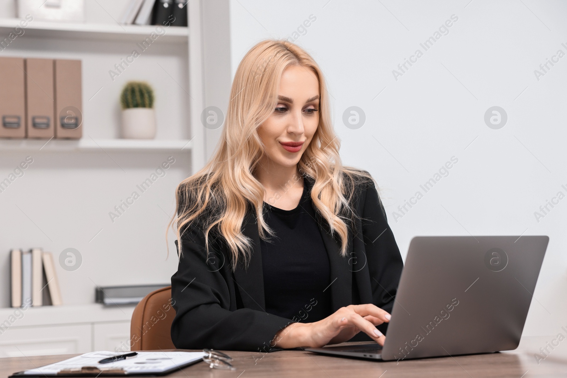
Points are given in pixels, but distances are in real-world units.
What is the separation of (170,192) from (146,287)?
0.50m

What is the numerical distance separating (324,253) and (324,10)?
119 centimetres

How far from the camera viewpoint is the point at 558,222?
254 cm

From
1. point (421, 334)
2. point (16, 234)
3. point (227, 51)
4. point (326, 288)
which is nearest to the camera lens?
point (421, 334)

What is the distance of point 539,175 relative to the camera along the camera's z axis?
2.51 m

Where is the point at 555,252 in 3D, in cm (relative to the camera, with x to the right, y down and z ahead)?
(125, 29, 253)

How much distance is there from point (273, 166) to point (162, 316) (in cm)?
56

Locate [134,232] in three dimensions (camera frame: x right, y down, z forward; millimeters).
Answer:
(-749, 221, 2766)

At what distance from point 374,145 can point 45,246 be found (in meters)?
1.63

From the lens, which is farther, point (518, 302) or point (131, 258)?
point (131, 258)

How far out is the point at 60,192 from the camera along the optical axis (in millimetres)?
2684

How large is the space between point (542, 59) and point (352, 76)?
934 mm

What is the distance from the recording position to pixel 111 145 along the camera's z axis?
8.41 ft

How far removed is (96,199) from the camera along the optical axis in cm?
272

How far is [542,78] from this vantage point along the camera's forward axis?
8.27 feet

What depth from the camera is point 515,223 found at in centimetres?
248

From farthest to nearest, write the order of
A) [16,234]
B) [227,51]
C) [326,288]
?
[16,234] > [227,51] > [326,288]

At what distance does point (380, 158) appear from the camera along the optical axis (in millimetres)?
2322

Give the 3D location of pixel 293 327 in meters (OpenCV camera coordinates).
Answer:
(0.02, 0.28, 1.10)

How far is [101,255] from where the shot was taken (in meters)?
2.71

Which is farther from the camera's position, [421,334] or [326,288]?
[326,288]

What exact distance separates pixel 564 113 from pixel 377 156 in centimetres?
95

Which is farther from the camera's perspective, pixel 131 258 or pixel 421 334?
pixel 131 258
